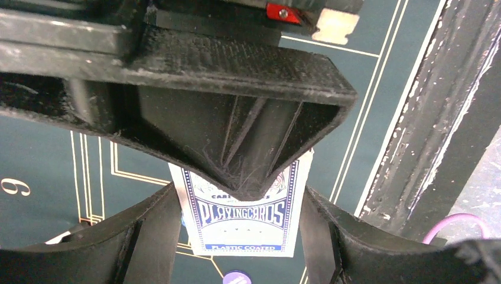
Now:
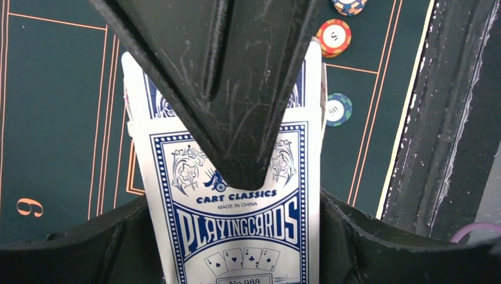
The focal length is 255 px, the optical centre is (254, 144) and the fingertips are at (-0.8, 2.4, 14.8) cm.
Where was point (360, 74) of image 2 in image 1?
[361, 57]
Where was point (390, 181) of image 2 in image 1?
[378, 169]
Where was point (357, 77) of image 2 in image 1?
[357, 59]
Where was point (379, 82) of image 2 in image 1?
[380, 66]
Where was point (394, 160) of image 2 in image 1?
[385, 148]
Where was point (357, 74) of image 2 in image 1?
[358, 56]
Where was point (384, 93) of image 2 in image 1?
[384, 79]
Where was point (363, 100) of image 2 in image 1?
[360, 85]
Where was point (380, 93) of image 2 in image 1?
[380, 78]
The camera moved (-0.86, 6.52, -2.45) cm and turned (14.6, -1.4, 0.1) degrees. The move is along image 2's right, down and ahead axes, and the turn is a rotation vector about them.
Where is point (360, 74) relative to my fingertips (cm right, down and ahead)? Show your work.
Same point in image 1: (361, 57)
Lens distortion: small
Without the rotation = (361, 57) rotated by (-14.6, 1.4, -0.1) degrees = (363, 124)
Disparity in y = 124 - 74 = 50 px
Pixels from centre = 124 - 144 = -20 px
Depth = (focal length * move down - pixels from centre * move ahead) / disparity = (255 * 6.52 - (-20) * (-2.45)) / 50 = (1662.6 - 49) / 50 = 1613.6 / 50 = 32.3 cm
Right of the camera = (x - centre x) * depth / focal length = (360 - 254) * 32.3 / 255 = 13.4 cm
Down from the camera = (y - centre y) * depth / focal length = (74 - 144) * 32.3 / 255 = -8.9 cm
Offset = (right, down, depth) - fingertips = (13.4, -8.9, 32.3) - (-0.8, 2.4, 14.8) = (14.2, -11.3, 17.5) cm
Between the fingers? no
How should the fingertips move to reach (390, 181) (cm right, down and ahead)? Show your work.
Same point in image 1: (378, 169)
Lens distortion: small
Without the rotation = (378, 169) rotated by (-14.6, 1.4, -0.1) degrees = (394, 238)
Disparity in y = 238 - 181 = 57 px
Pixels from centre = 238 - 144 = 94 px
Depth = (focal length * move down - pixels from centre * move ahead) / disparity = (255 * 6.52 - 94 * (-2.45)) / 57 = (1662.6 - (-230.3)) / 57 = 1892.9 / 57 = 33.2 cm
Right of the camera: about 17.9 cm
Down from the camera: about 4.9 cm
Offset = (right, down, depth) - fingertips = (17.9, 4.9, 33.2) - (-0.8, 2.4, 14.8) = (18.7, 2.5, 18.4) cm
Between the fingers? no
